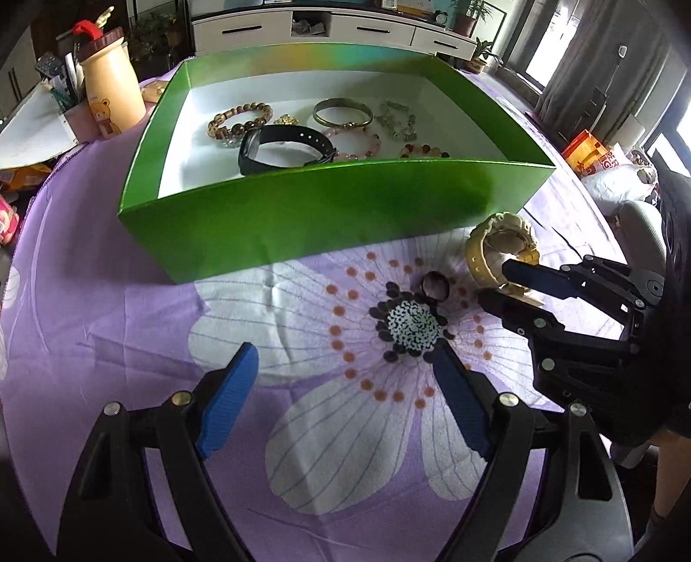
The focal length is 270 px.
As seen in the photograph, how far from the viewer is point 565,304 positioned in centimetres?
18.3

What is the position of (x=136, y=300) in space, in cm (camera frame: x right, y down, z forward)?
(-13.6, 1.4, 13.5)

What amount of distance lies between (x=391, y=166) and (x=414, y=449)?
148 mm

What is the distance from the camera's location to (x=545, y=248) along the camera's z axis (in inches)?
8.12

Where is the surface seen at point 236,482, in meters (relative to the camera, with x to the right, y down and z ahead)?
(-0.058, 0.108, 0.104)

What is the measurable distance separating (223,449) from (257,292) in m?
0.09

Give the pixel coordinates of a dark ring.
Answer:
(435, 285)

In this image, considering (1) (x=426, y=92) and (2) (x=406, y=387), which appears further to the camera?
(1) (x=426, y=92)

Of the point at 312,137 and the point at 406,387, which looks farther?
the point at 312,137

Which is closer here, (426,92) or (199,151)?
(199,151)

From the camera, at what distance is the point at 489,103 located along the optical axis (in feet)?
0.59

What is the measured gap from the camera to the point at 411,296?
6.51 inches

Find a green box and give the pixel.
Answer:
(310, 207)

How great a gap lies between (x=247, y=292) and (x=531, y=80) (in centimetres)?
326.5

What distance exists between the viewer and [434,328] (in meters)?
0.16

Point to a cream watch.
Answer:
[503, 255]

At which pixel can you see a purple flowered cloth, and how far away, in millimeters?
[127,311], 130 millimeters

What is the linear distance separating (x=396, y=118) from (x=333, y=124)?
0.271 ft

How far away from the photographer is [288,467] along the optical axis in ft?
0.37

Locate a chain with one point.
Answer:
[397,122]

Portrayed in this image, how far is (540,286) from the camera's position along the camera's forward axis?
0.488 feet

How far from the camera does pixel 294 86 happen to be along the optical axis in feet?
0.74

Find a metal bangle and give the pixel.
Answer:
[342,112]
